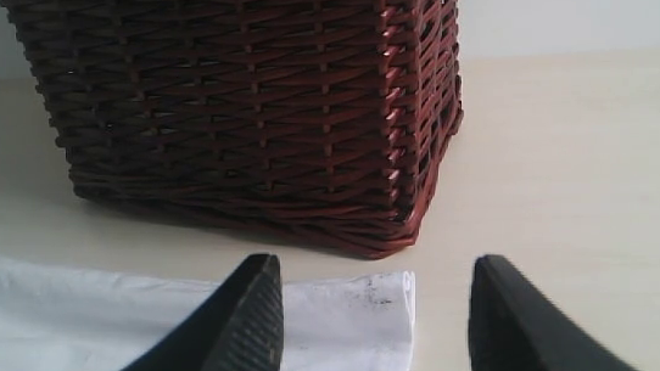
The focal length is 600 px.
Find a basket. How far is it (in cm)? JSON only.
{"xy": [236, 27], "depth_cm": 35.0}
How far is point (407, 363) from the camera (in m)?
0.334
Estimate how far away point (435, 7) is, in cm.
38.6
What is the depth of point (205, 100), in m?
0.387
